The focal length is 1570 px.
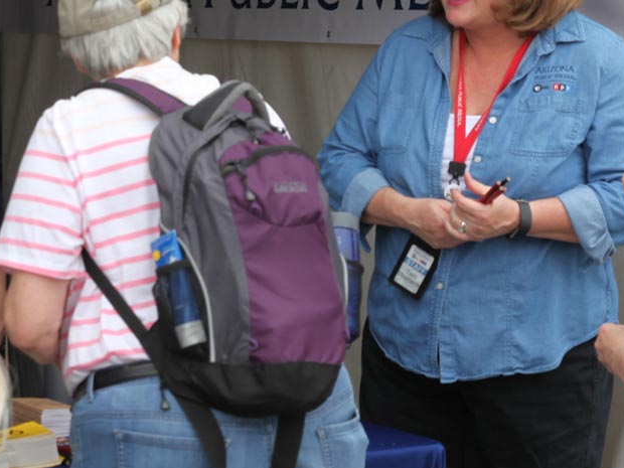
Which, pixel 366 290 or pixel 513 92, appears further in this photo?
pixel 366 290

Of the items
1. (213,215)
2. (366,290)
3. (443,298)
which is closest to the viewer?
(213,215)

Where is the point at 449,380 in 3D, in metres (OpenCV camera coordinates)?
(0.25, 0.27, 2.94)

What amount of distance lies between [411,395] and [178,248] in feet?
3.46

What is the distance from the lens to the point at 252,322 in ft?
6.98

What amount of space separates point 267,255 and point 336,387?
0.28m

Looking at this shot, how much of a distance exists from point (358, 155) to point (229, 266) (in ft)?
3.39

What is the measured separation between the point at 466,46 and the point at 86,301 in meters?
1.14

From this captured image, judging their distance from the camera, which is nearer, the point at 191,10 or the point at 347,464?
the point at 347,464

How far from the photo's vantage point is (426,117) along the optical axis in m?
3.00

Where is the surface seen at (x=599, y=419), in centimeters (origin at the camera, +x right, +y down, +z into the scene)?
(54, 35, 309)

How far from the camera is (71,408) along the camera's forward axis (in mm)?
2348

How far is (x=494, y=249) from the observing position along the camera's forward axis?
2929mm

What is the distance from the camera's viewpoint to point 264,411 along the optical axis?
2171 millimetres

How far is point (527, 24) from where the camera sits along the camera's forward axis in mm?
2953

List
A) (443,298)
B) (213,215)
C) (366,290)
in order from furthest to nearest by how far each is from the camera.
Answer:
(366,290), (443,298), (213,215)

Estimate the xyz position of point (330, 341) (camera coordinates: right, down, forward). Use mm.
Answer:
(24, 148, 2200)

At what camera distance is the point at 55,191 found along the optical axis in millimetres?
2136

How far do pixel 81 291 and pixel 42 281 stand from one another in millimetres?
75

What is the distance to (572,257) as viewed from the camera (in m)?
2.97

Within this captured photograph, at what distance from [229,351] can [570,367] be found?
1.03 m

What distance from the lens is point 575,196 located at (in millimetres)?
2886

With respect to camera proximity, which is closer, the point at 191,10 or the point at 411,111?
the point at 411,111
